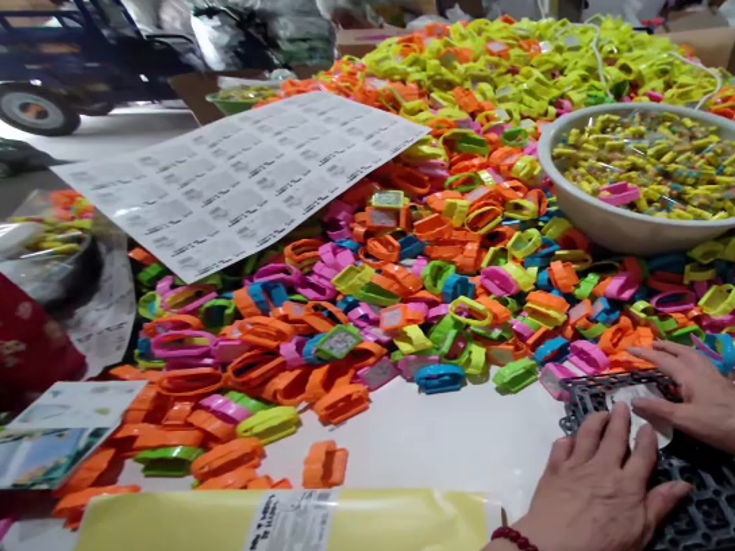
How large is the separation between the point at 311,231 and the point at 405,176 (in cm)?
18.0

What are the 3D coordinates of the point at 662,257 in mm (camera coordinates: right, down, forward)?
(406, -36, 507)

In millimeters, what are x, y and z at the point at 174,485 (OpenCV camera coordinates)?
(-176, 279, 517)

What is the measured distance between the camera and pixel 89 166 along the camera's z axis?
792 mm

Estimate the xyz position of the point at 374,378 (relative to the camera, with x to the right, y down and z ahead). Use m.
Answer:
(0.013, 0.164, 0.537)

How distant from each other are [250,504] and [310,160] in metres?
0.54

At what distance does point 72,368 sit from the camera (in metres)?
0.69

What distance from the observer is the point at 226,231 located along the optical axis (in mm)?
681

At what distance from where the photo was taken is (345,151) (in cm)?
66.3

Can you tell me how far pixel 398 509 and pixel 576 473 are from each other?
0.15m

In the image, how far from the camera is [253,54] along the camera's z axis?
4.77 m

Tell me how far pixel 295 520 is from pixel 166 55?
564.4 cm

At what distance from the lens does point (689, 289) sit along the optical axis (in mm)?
472

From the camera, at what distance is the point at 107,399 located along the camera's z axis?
586mm

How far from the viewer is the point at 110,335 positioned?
2.324 feet

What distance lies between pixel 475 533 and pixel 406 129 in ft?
2.12

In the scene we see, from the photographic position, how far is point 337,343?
0.54m

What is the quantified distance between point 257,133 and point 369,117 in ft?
0.57
